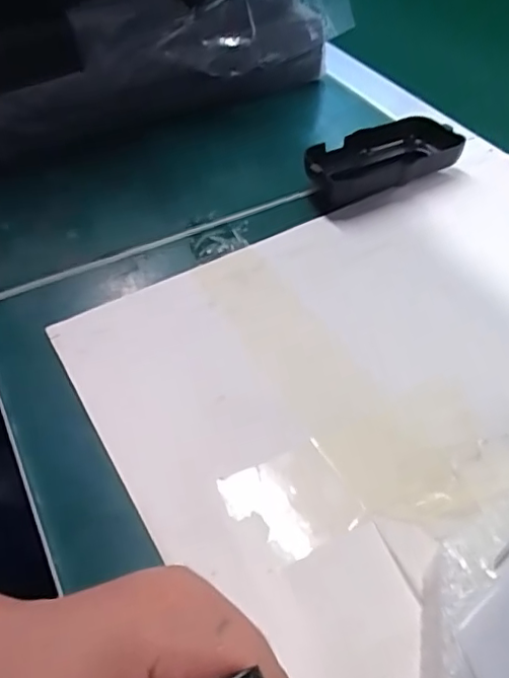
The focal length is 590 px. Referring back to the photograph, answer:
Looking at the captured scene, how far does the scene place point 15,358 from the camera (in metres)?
0.32

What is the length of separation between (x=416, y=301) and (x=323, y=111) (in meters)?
0.27

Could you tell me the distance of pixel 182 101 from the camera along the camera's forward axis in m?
0.46

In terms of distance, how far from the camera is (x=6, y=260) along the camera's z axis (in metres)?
0.50

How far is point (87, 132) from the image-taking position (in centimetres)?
43.9

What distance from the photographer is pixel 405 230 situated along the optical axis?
0.38 m

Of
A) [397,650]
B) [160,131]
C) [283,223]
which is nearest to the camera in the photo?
[397,650]

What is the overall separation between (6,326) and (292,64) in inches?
12.50

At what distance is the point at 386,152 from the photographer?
1.399 ft

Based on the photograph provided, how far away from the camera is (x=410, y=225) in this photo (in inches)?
15.05

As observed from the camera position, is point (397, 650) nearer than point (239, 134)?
Yes

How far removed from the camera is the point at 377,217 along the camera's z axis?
0.39 meters

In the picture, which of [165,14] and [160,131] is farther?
[160,131]

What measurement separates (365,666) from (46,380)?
0.20m

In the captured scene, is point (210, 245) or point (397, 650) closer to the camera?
point (397, 650)

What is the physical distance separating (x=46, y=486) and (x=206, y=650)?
0.13 m

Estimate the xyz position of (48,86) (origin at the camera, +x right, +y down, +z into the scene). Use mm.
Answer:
(-140, -171, 391)

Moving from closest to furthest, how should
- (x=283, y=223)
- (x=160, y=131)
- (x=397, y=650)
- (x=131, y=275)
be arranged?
(x=397, y=650) < (x=131, y=275) < (x=283, y=223) < (x=160, y=131)

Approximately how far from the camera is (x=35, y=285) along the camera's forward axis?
34.6 centimetres

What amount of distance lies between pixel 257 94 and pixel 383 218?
186 millimetres

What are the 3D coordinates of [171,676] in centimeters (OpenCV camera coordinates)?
(-2.2, 9.0, 16.2)

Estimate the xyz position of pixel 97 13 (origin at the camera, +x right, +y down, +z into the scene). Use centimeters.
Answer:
(-10.8, -22.5, 39.8)

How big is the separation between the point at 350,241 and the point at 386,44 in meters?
0.74
